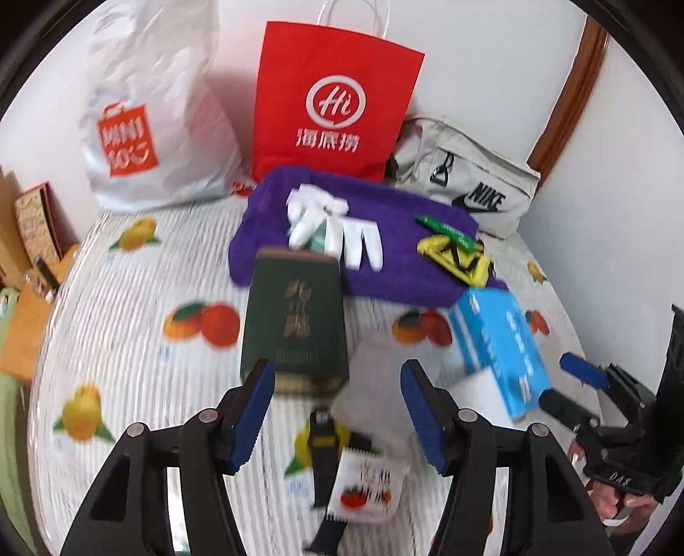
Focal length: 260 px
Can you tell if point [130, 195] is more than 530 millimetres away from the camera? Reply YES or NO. NO
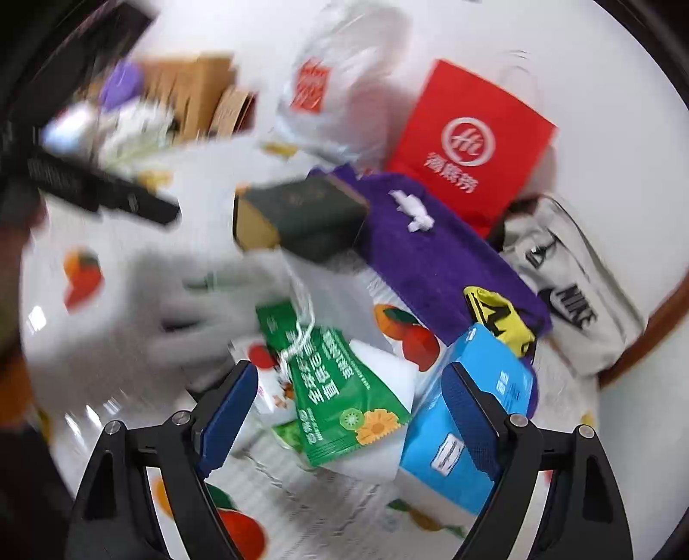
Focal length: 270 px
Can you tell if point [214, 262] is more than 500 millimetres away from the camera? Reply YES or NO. NO
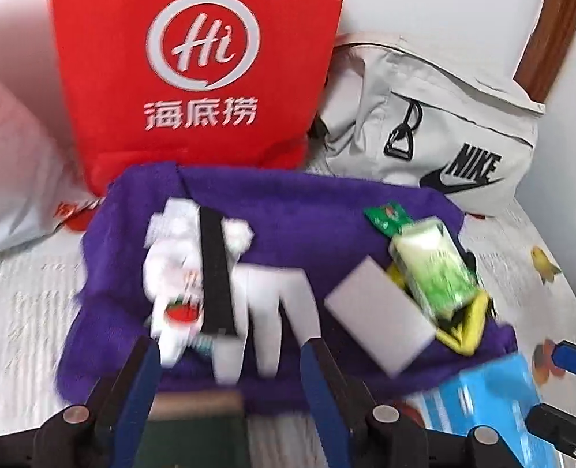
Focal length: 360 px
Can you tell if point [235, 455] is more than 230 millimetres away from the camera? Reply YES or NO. NO
